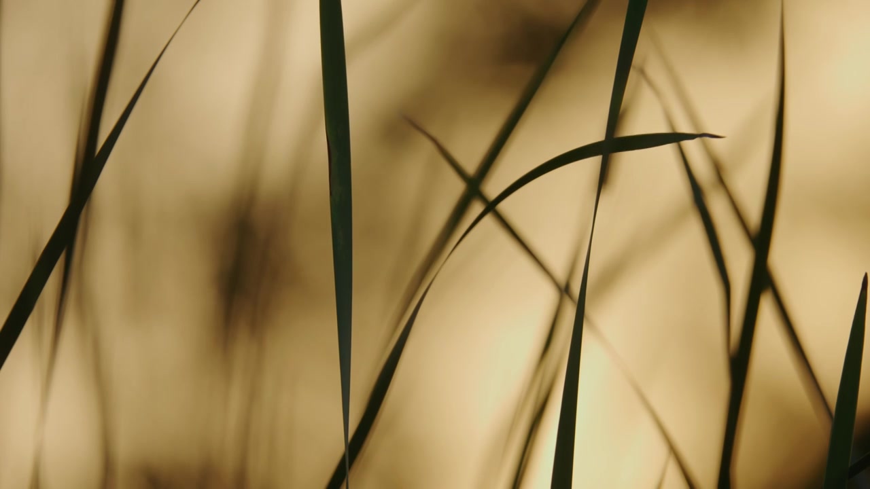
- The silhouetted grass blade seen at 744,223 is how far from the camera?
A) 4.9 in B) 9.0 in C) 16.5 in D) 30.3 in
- B
